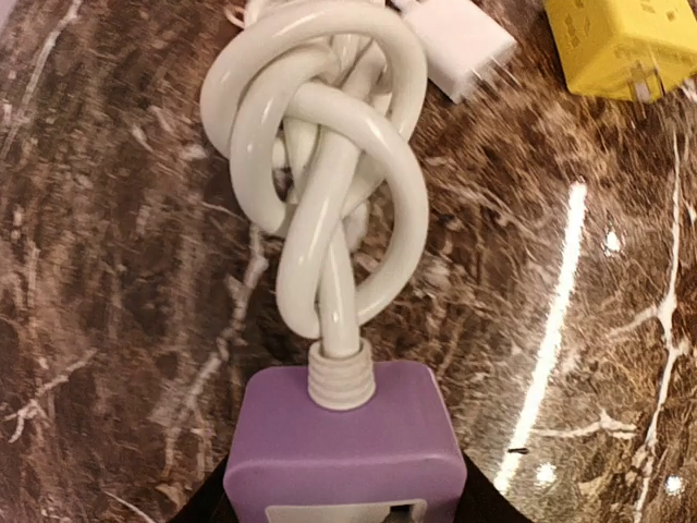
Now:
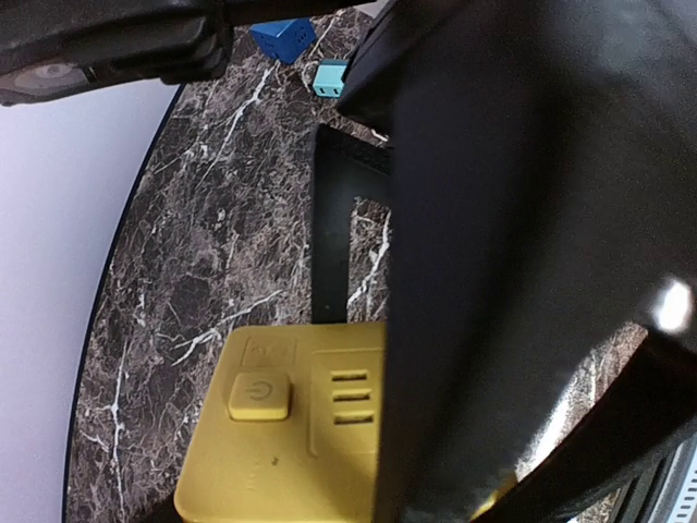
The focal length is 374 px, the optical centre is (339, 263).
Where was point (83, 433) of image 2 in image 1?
out of view
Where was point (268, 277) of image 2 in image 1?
[78, 325]
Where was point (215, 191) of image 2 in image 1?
[12, 175]
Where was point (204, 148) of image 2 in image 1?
[7, 110]
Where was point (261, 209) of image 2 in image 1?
[61, 202]
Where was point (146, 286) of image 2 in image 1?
out of view
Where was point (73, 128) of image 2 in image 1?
out of view
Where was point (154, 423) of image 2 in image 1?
[19, 507]
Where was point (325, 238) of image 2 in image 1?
moved
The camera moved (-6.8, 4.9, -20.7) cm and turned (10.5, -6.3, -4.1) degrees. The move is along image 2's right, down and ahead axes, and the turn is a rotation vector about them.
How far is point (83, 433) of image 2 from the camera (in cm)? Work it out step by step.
Same point in image 1: out of view, so can't triangulate
Estimated depth ~ 43.4 cm
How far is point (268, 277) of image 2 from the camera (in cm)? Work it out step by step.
Same point in image 1: (78, 325)
Lens distortion: too large to triangulate
Estimated depth ~ 40.8 cm
